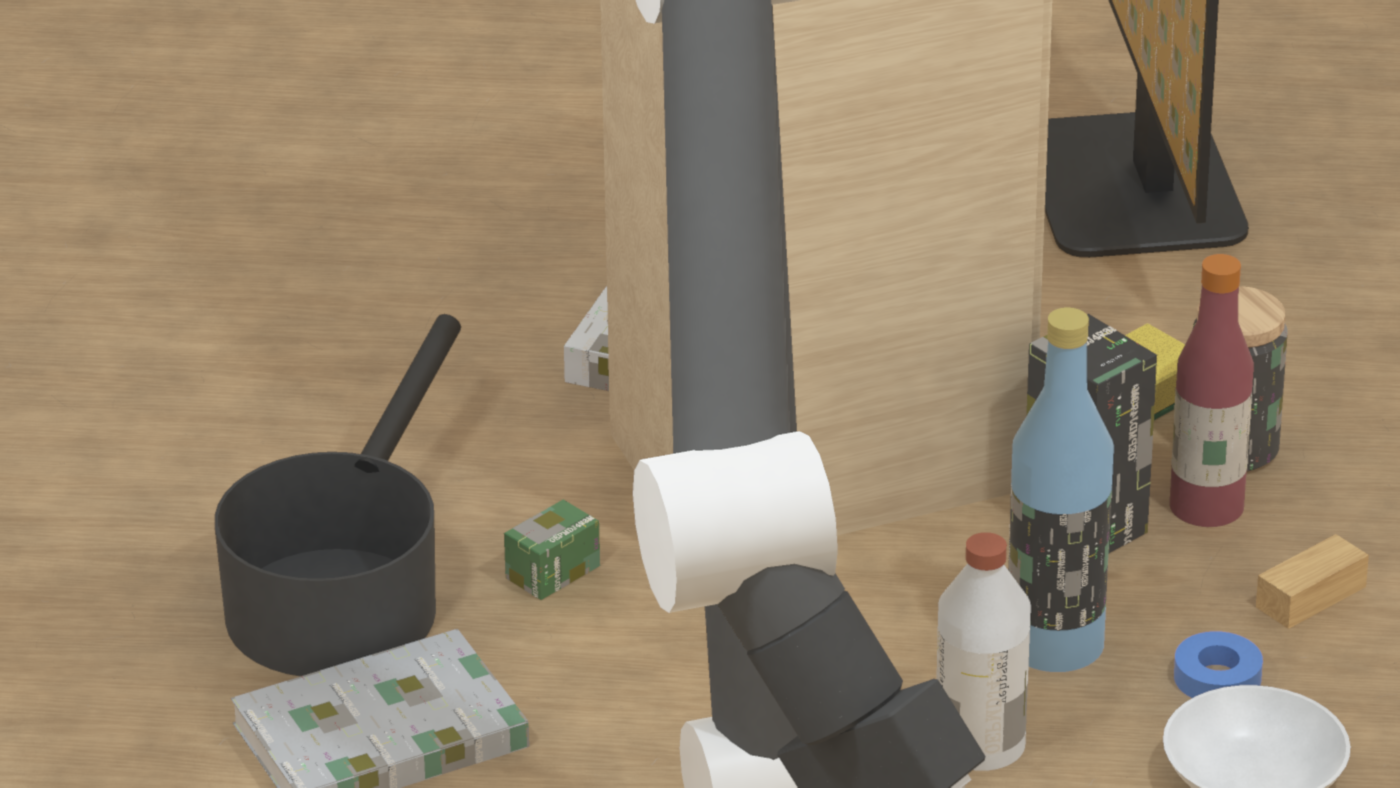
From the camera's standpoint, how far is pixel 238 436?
160.99 inches

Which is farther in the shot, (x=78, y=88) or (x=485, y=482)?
(x=78, y=88)

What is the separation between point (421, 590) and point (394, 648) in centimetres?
5.2

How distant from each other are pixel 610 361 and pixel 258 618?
15.96 inches

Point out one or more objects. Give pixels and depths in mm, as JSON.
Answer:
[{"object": "box", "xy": [552, 549], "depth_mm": 3884}, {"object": "pot", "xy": [334, 544], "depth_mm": 3950}]

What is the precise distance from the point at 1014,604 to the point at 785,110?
0.409 m

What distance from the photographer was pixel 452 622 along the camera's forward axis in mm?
3879

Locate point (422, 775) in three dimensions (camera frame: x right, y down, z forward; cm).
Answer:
(-20.7, 28.5, 371.5)

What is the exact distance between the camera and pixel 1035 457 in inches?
146.46

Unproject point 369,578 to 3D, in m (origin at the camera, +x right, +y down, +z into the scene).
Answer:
(-0.251, 0.140, 3.776)

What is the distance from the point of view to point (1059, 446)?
3711 millimetres

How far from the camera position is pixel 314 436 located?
4.088m

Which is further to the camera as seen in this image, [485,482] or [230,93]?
[230,93]

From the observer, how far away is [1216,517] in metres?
3.969

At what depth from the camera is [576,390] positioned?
13.583 feet

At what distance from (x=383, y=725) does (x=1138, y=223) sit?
94.5 centimetres

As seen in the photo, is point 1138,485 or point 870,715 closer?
point 870,715

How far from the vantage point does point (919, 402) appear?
392.7 centimetres
